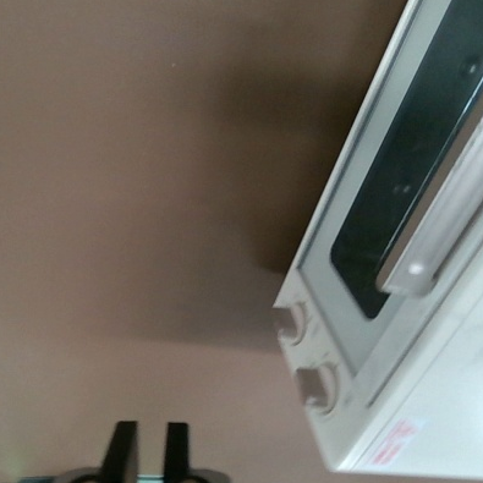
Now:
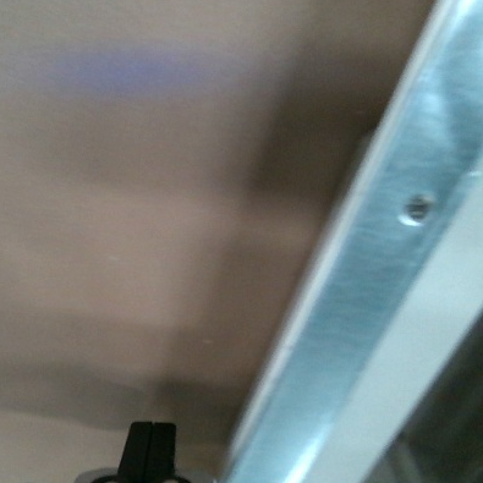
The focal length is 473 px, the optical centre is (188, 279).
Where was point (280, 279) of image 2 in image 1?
[161, 17]
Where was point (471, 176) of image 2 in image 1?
out of view
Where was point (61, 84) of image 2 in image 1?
out of view
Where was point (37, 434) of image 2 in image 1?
[57, 113]
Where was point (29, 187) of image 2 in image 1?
out of view
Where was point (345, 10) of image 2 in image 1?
out of view
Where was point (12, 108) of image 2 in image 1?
out of view
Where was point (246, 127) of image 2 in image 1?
out of view
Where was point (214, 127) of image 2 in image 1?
out of view
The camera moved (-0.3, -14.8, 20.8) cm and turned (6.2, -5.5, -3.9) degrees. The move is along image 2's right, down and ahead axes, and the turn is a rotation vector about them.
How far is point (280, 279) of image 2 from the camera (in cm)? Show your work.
Same point in image 1: (161, 17)
Lens distortion: small
With the camera's turn undone = (161, 17) rotated by (-6.2, 5.5, 3.9) degrees = (222, 80)
Parallax in y = 80 - 279 = -199 px
Pixels from centre = 80 - 279 = -199 px
Depth = (focal length × move down - pixels from centre × move ahead) / parallax = (473 × (-14.8) - (-199) × 20.8) / (-199) = (-7000.4 - (-4139.2)) / (-199) = -2861.2 / (-199) = 14.4 cm
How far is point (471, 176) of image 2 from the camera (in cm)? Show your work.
Same point in image 1: out of view, so can't triangulate
Estimated depth ≈ 10.1 cm
